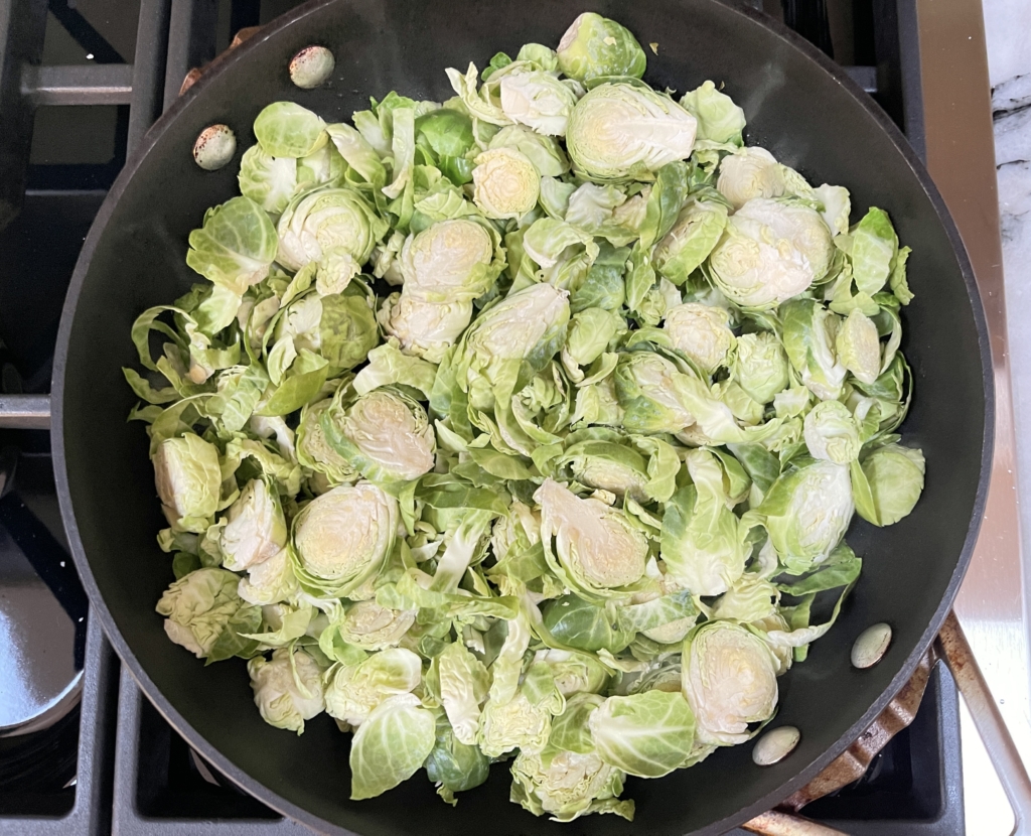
Input: Depth to the pile of brussels sprouts near (527, 422), please. (Unit: m)
Output: 0.321
Input: Which is closest to the camera between pixel (8, 304) and the brussels sprout near (703, 531)?
Output: brussels sprout near (703, 531)
Input: More than 0.19m between the camera and pixel (870, 166)? Write 1 for yes and 0 for no.
Output: 1
Input: Determine the distance from the pile of brussels sprouts near (527, 422) to the brussels sprout near (703, 531). (Unit: m)
Output: 0.062
Input: In this picture, how far from the camera is pixel (152, 321)? (Unit: m)
Output: 0.331
Input: Give me the range from the camera to pixel (954, 95). (Unit: m)
Output: 0.399
Input: Could you tell me how far apart pixel (870, 166) and pixel (152, 321) really are? (Unit: m)
Output: 0.222
